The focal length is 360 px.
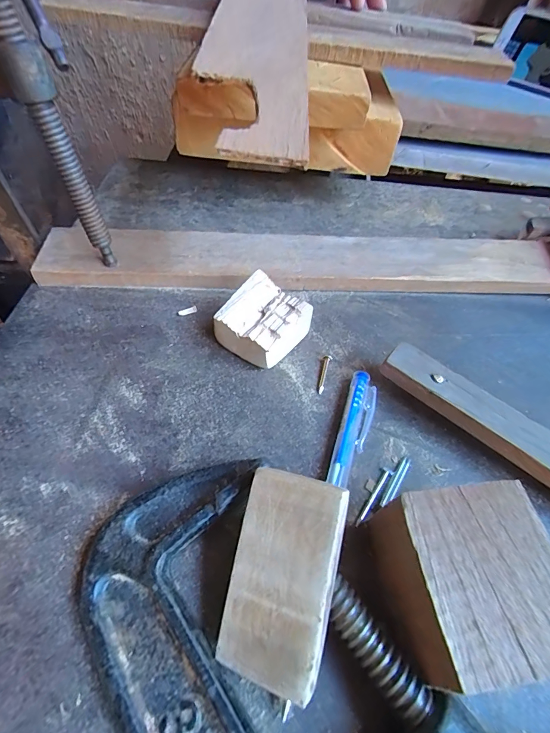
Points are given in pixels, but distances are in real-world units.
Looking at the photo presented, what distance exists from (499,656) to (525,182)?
0.421 meters

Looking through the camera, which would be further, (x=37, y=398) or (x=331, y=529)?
(x=37, y=398)

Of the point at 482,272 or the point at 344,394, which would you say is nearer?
the point at 344,394

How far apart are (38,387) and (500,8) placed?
1.140 m

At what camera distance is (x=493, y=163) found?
365mm

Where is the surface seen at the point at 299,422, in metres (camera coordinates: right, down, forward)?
(0.012, 0.028, 0.179)

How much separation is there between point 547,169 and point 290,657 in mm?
455

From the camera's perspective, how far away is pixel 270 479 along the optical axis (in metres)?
0.126

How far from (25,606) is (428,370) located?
19.1 centimetres

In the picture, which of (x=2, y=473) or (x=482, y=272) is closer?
(x=2, y=473)

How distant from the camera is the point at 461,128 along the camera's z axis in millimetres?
359

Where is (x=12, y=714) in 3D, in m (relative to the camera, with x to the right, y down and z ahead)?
(-0.081, 0.108, 0.111)

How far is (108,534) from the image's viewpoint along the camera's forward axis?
5.24 inches

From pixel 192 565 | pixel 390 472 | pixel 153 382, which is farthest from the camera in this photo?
pixel 153 382

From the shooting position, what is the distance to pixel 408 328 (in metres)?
0.223

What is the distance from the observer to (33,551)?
0.452 feet

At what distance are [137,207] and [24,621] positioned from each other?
10.44 inches

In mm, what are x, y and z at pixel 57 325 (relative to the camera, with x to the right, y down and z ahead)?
(-125, -24, 206)

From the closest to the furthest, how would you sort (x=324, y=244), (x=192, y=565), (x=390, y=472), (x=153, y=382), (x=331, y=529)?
(x=331, y=529) → (x=192, y=565) → (x=390, y=472) → (x=153, y=382) → (x=324, y=244)

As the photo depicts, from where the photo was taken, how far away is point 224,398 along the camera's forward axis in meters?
0.184

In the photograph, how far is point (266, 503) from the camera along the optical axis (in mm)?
123

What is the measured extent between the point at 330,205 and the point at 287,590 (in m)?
0.283

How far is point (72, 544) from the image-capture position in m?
0.140
